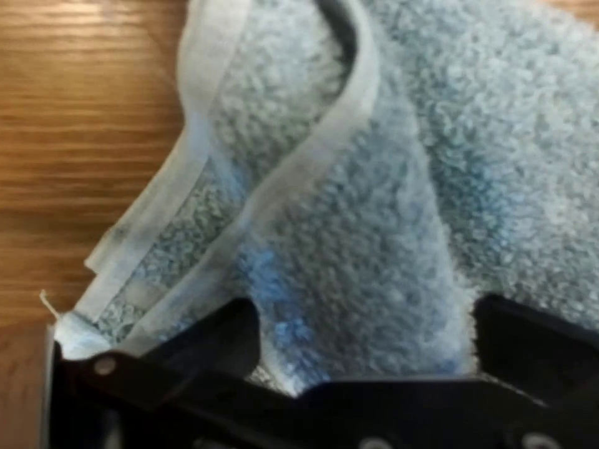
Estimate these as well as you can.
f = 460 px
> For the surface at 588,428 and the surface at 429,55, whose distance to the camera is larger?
surface at 429,55
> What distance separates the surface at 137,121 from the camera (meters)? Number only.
0.122
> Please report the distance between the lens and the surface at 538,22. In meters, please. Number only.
0.125
